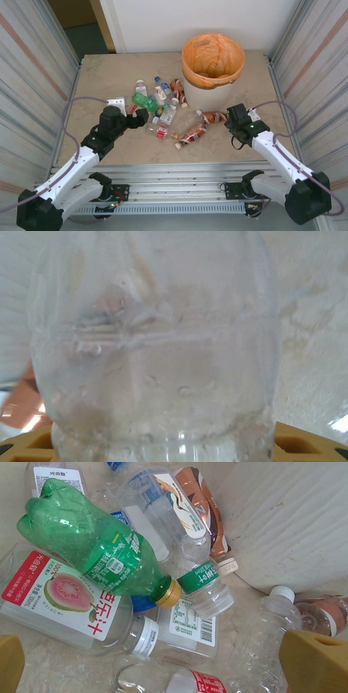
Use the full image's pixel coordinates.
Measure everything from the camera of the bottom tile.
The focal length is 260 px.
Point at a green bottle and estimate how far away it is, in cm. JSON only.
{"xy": [96, 551], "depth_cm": 21.2}
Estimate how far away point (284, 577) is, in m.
0.349
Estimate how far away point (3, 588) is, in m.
0.212
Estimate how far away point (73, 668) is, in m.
0.240
